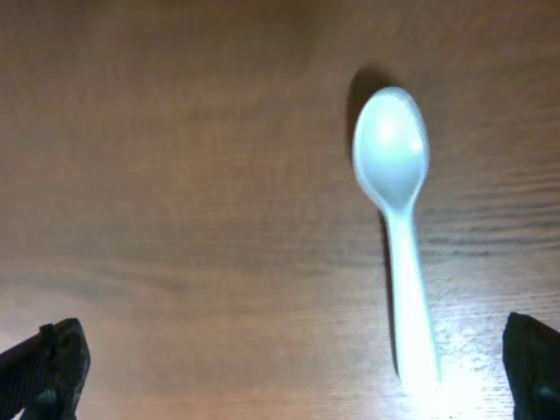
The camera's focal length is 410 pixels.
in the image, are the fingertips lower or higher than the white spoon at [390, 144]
In the image, the fingertips appear lower than the white spoon at [390, 144].

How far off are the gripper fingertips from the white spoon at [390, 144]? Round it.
It's 12 centimetres.

